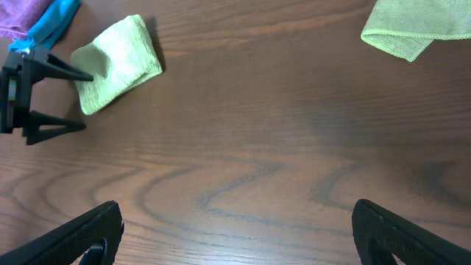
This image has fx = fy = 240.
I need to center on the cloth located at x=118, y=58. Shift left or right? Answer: Left
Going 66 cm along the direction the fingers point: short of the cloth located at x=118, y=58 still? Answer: No
